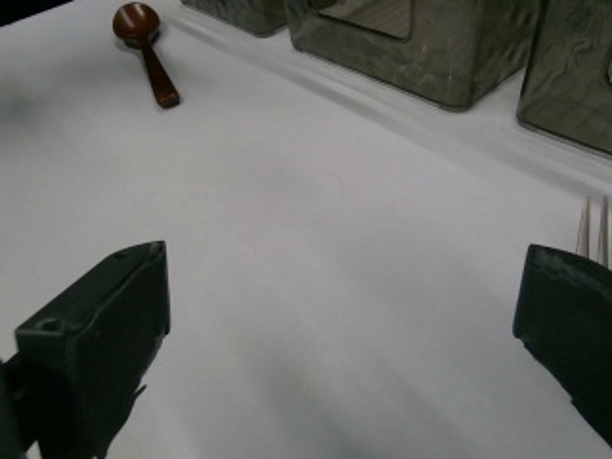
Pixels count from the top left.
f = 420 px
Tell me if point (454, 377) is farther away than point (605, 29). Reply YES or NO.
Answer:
NO
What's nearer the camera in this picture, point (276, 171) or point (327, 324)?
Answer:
Point (327, 324)
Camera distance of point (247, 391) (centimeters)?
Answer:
14.1 cm
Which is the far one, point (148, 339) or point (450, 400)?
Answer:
Point (450, 400)
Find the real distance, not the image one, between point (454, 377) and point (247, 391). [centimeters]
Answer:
6.8 cm
